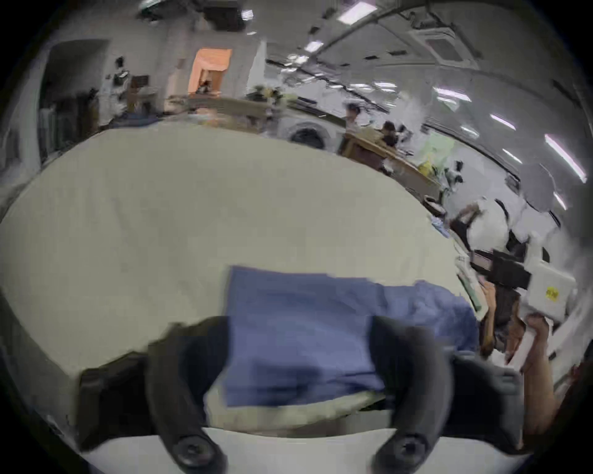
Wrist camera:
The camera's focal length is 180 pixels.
Input: Give me the depth of the surface at (x=336, y=141). Use cm.
Output: 143.2 cm
Input: Which of the two, the surface at (x=257, y=281) or the surface at (x=368, y=224), is further from the camera?
Output: the surface at (x=368, y=224)
Input: I'd like the distance from the camera to the surface at (x=354, y=166). Use cm.
Output: 99.0 cm
Input: Depth to the surface at (x=184, y=165), please. Use cm.
Output: 36.1 cm
